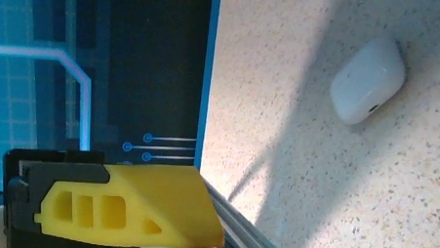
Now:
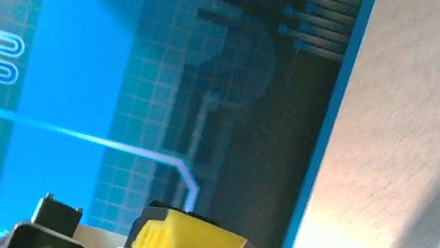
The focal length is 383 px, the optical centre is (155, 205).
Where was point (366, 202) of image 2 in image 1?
[263, 54]
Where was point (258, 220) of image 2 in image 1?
[165, 101]
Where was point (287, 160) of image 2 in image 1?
[183, 24]
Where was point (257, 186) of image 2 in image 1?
[156, 63]
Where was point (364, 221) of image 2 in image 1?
[263, 76]
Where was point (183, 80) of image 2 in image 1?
out of view
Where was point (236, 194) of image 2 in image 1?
[135, 77]
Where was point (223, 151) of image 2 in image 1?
[108, 29]
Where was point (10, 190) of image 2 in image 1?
out of view
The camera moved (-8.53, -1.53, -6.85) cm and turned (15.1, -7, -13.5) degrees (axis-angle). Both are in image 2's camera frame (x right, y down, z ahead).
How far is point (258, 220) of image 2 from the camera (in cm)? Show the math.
Same point in image 1: (165, 101)
Lens distortion: small
Without the rotation = (165, 101) rotated by (-15.1, 7, 13.5) degrees = (223, 213)
Disparity in x = 223 - 258 = -35 px
Pixels from centre = 223 - 155 = 68 px
Depth = (focal length × move right - pixels from centre × move ahead) / disparity = (383 × (-8.53) - 68 × (-6.85)) / (-35) = (-3266.99 - (-465.8)) / (-35) = -2801.19 / (-35) = 80.0 cm
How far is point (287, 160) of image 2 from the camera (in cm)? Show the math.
Same point in image 1: (183, 24)
Lens distortion: small
Without the rotation = (183, 24) rotated by (-15.1, 7, 13.5) degrees = (254, 149)
Disparity in x = 254 - 287 = -33 px
Pixels from centre = 254 - 155 = 99 px
Depth = (focal length × move right - pixels from centre × move ahead) / disparity = (383 × (-8.53) - 99 × (-6.85)) / (-33) = (-3266.99 - (-678.15)) / (-33) = -2588.84 / (-33) = 78.4 cm
